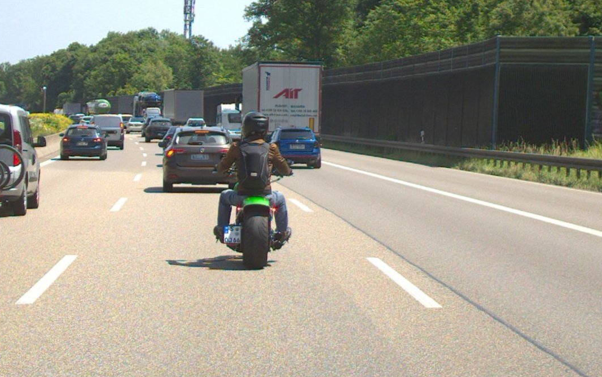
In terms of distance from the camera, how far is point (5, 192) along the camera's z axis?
29.6 meters

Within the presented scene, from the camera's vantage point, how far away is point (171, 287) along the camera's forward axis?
18365 millimetres

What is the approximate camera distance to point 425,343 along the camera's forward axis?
1390 centimetres

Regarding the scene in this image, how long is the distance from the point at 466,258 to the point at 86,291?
653cm

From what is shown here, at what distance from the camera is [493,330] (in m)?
14.8

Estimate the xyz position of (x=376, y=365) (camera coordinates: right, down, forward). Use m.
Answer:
(0.49, 1.14, 12.67)

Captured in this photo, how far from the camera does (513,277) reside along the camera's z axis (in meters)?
19.9

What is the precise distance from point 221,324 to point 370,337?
1376 mm

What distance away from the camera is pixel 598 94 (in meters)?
70.3

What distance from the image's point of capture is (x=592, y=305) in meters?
17.0

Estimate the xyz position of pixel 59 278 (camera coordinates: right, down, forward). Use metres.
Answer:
(-2.38, 0.88, 19.04)

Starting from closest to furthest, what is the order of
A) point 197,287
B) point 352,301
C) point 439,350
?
1. point 439,350
2. point 352,301
3. point 197,287

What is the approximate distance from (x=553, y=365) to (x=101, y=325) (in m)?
3.84

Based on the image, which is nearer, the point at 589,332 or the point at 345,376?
the point at 345,376

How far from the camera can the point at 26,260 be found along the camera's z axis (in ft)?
71.4

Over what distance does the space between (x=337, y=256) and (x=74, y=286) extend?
5.30 meters

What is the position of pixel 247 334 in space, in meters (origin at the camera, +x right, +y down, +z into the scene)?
(-0.40, 1.08, 14.41)

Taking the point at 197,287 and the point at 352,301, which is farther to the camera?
the point at 197,287

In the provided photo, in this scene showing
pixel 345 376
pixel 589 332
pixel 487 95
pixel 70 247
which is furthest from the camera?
pixel 487 95

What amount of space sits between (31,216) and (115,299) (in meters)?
14.0

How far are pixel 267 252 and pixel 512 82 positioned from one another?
5391cm

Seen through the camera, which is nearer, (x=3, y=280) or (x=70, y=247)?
(x=3, y=280)

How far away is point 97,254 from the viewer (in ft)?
75.2
